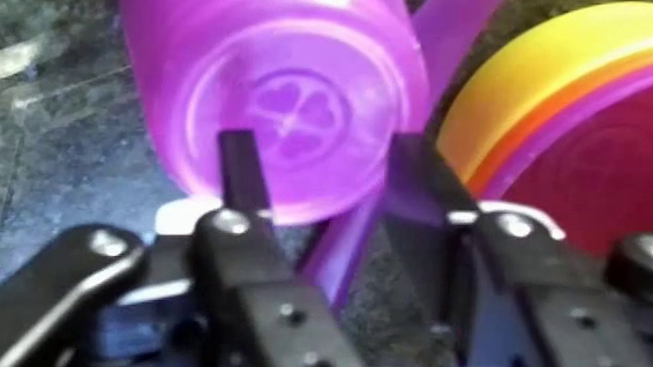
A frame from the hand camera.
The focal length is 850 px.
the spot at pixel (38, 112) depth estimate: 25.1 cm
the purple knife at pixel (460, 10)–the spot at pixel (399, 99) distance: 9.7 cm
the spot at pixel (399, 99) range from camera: 17.1 cm
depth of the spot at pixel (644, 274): 12.8 cm
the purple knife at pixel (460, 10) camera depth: 25.8 cm
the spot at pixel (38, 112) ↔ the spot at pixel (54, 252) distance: 14.8 cm
